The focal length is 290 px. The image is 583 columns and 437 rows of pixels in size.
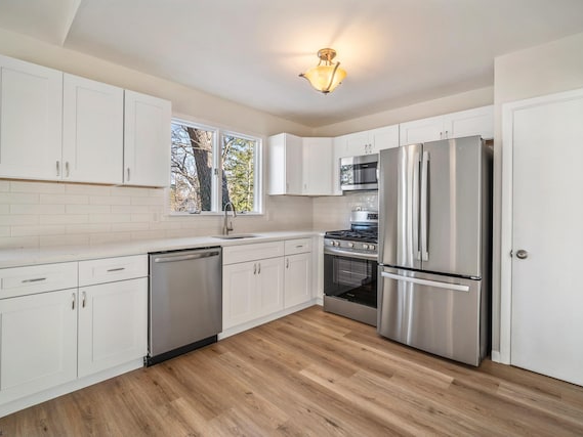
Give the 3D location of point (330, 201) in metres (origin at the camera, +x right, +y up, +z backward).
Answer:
(0.61, 0.27, -4.55)

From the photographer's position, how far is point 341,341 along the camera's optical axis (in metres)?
2.84

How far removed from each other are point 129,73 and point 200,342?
2623 millimetres

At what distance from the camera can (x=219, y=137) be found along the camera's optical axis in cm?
361

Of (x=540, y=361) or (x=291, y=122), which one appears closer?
(x=540, y=361)

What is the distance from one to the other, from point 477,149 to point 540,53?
91 cm

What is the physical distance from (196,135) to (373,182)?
2186mm

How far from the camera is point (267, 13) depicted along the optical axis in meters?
1.98

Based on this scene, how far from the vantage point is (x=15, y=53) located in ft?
7.60

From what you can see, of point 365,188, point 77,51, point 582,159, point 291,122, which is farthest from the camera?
point 291,122

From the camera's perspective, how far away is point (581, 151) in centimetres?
207

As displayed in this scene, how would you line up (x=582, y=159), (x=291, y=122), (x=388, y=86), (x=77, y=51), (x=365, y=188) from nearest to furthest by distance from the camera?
(x=582, y=159) < (x=77, y=51) < (x=388, y=86) < (x=365, y=188) < (x=291, y=122)

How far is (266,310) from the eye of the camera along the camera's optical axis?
128 inches

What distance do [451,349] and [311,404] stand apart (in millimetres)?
1306

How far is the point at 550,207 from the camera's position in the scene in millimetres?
2191

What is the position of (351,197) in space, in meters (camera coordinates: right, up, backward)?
(0.89, 0.31, -4.25)

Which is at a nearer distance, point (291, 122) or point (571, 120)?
point (571, 120)

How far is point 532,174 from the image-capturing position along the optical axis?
2270mm

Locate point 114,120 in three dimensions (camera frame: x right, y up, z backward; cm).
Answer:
(-146, 81, -250)

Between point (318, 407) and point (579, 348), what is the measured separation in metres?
1.97

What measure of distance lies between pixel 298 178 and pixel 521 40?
267cm

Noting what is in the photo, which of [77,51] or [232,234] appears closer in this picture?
[77,51]

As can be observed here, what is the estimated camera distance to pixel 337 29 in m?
2.12
